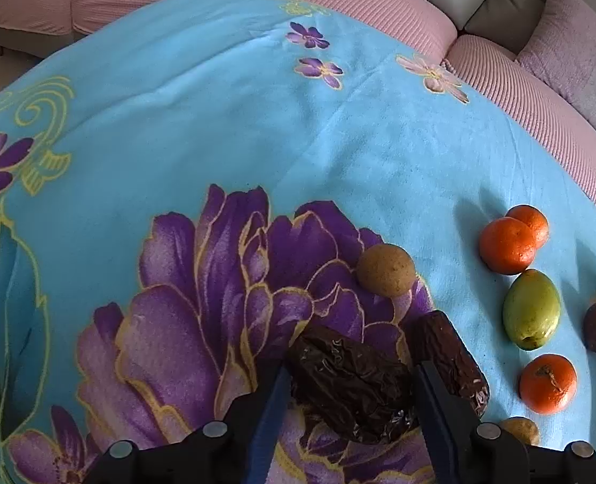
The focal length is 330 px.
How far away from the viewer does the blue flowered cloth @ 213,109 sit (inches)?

Around 7.0 in

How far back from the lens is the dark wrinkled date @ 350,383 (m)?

Around 0.099 m

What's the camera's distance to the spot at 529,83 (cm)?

Around 45.1 cm

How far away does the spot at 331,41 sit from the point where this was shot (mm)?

Around 264 mm

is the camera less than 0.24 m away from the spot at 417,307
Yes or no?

Yes

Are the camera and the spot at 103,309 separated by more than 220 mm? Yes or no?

No

